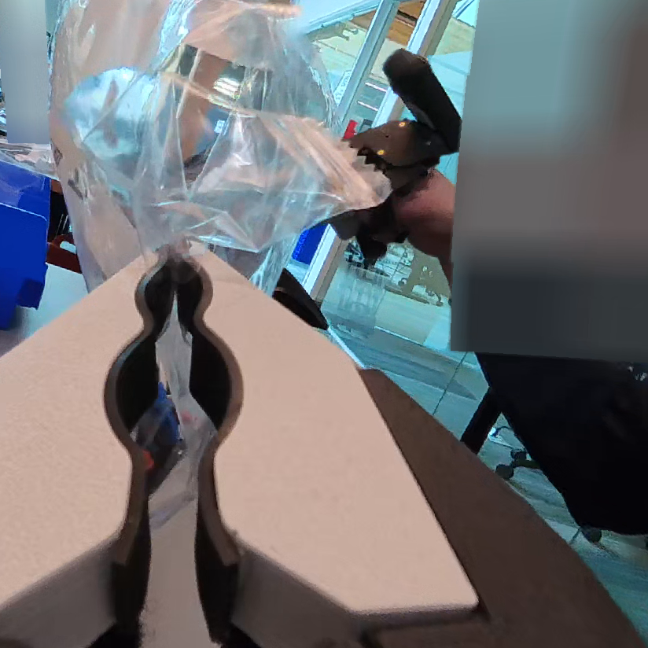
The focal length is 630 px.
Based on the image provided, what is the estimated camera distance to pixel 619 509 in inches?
23.53

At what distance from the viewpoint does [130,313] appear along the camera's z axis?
10.2 cm

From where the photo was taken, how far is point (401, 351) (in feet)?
14.398

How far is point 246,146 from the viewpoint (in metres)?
0.135

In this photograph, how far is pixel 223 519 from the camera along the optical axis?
2.83 inches

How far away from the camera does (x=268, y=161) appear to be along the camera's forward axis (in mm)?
136
